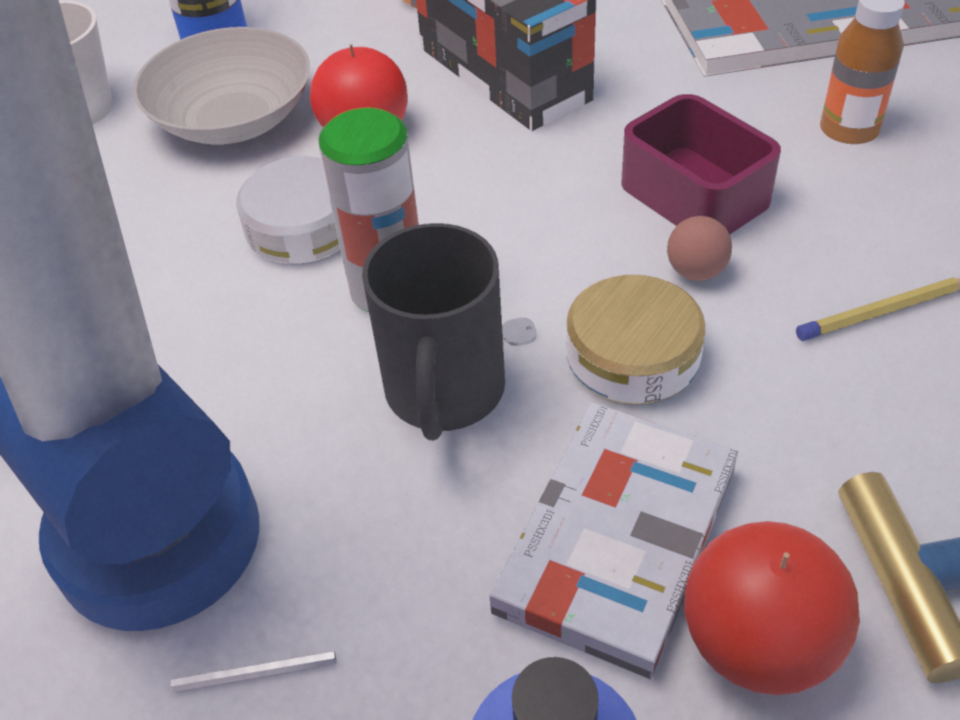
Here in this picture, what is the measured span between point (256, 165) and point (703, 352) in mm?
380

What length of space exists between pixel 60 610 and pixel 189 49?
497mm

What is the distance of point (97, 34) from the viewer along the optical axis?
0.836 meters

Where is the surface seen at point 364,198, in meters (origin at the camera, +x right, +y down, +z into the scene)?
(-0.069, -0.096, 0.631)

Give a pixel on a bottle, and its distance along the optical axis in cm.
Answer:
[863,73], 75.8 cm

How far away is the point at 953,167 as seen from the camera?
0.780 metres

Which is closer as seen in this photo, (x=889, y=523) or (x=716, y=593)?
(x=716, y=593)

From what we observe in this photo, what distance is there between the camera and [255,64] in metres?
0.889

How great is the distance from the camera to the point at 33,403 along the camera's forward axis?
1.525 ft

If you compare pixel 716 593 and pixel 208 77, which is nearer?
pixel 716 593

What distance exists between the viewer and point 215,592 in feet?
1.859

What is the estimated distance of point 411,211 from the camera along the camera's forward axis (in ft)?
2.164

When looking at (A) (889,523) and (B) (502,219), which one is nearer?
(A) (889,523)

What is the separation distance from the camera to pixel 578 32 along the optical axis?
0.799 metres

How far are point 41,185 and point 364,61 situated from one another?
1.432 feet

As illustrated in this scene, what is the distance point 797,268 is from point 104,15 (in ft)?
2.217

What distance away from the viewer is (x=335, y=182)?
0.630 meters

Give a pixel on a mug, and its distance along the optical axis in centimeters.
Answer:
[441, 341], 58.4 centimeters

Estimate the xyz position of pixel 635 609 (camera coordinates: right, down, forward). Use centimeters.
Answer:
(7.9, 12.6, 53.7)
